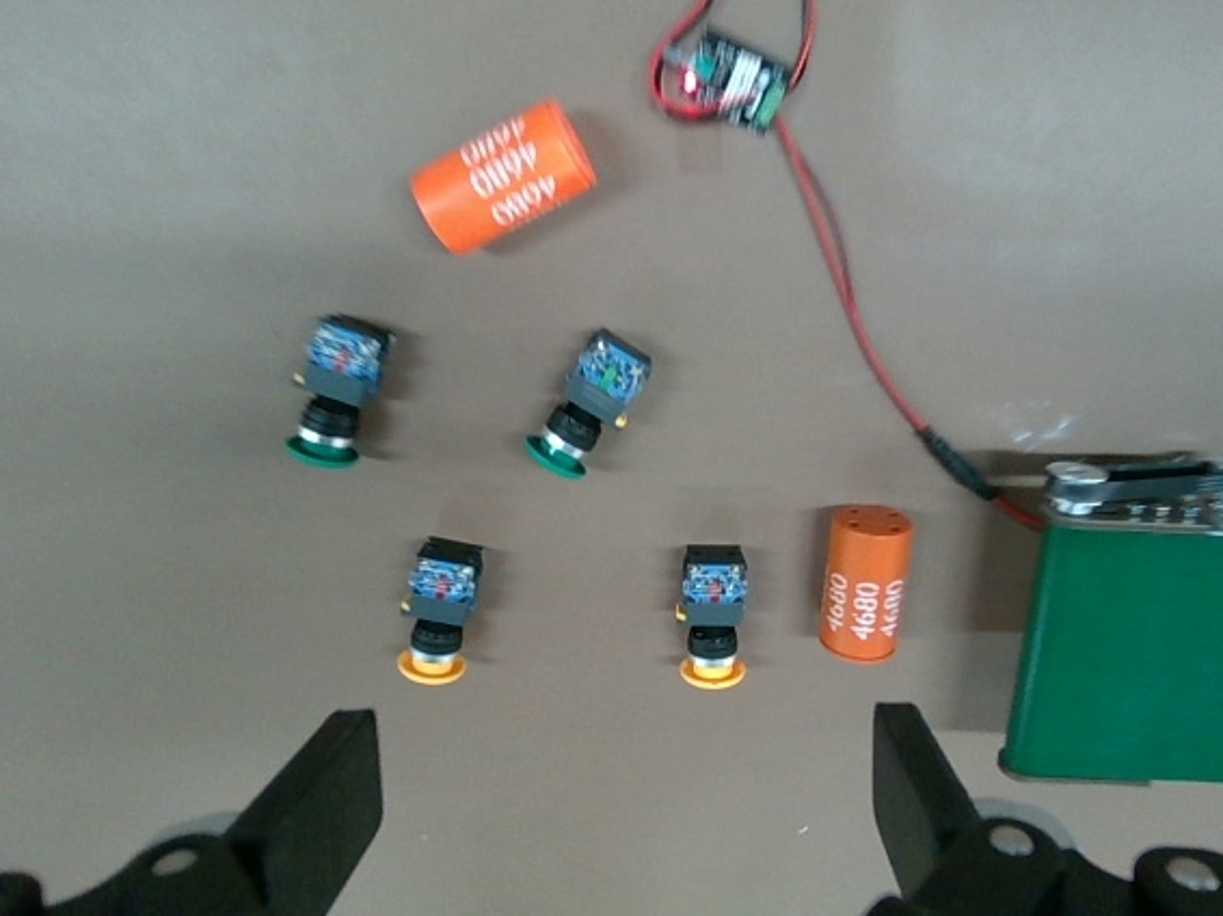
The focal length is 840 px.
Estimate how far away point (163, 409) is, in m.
0.470
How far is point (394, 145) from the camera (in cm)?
43.5
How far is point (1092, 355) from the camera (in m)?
0.471
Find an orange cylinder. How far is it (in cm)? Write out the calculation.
Location: (874, 536)
Edge pixels: (855, 659), (874, 507)
Size in the image = sqrt((874 - 855)^2 + (659 - 507)^2) = 153 px
Real size: about 8.6 cm
Depth = focal length * real size / size in the image = 840 * 8.6 / 153 = 47.2 cm
